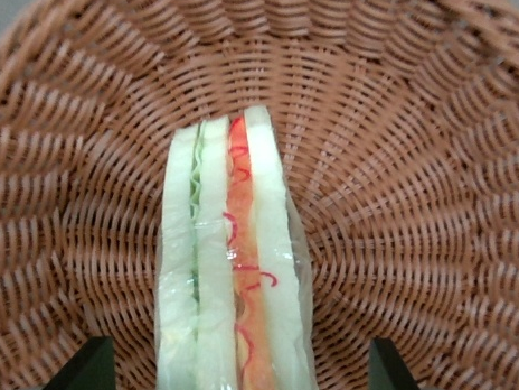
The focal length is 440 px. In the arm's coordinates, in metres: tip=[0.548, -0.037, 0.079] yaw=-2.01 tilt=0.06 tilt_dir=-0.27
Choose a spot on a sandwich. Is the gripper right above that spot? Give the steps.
Sandwich: pixel (235, 303)
Going straight down, the gripper lands at: (244, 345)
Offset right in the image ≈ -0.001 m
Offset up in the image ≈ 0.023 m
Image right, in the arm's axes = (cos(yaw), sin(yaw)) = (cos(-2.01), sin(-2.01)) = (-0.425, -0.905)
Image up, in the arm's axes = (-sin(yaw), cos(yaw)) = (0.905, -0.425)
Move = offset right × image right + offset up × image up = -0.001 × (-0.425, -0.905) + 0.023 × (0.905, -0.425) = (0.021, -0.009) m
Target = tip + move = (0.548, -0.037) + (0.021, -0.009) = (0.569, -0.046) m
Distance to move = √(0.021² + (-0.009)²) = 0.023 m
Lined up (within 0.02 m)? 0.023 ≥ 0.02, so no
